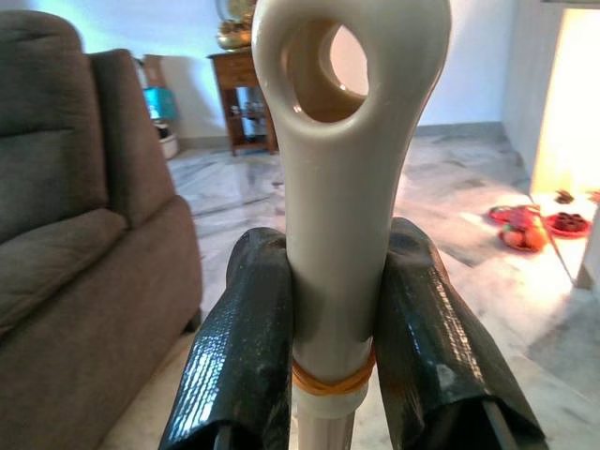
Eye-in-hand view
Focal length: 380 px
distance from camera to point (578, 344)	108.0cm
depth of point (345, 167)	6.3cm
point (27, 264) → point (511, 231) length	155.6cm
straight-line distance point (345, 167) to point (557, 419)	109.6cm
point (511, 231) or point (27, 264) in front	Point (27, 264)
